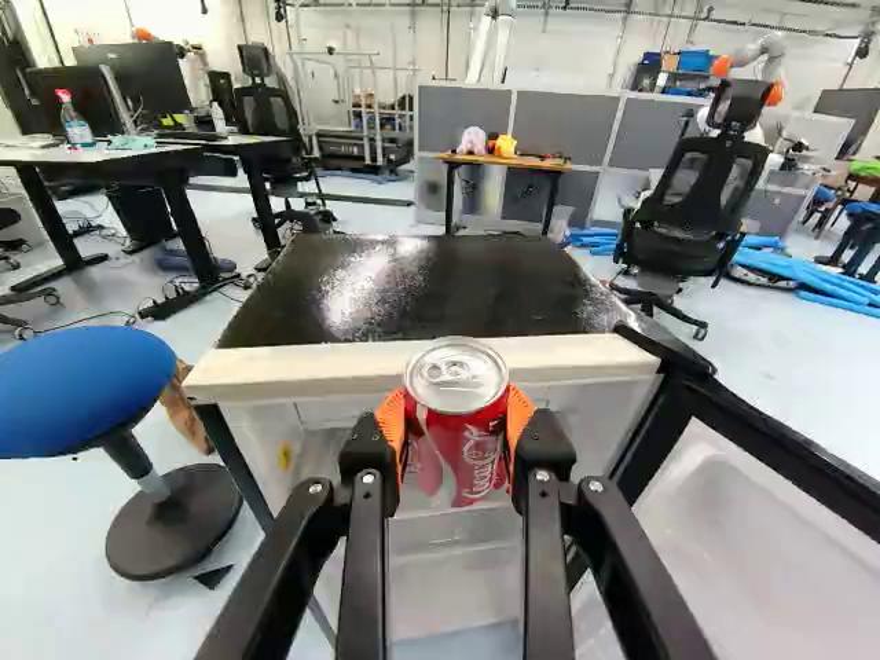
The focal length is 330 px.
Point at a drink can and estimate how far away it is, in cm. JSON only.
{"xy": [461, 433], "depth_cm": 16.7}
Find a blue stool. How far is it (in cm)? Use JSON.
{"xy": [83, 392], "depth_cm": 51.3}
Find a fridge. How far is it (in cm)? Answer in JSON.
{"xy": [414, 294], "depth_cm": 40.9}
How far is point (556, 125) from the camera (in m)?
2.63
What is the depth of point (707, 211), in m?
1.51
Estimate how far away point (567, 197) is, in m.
2.95
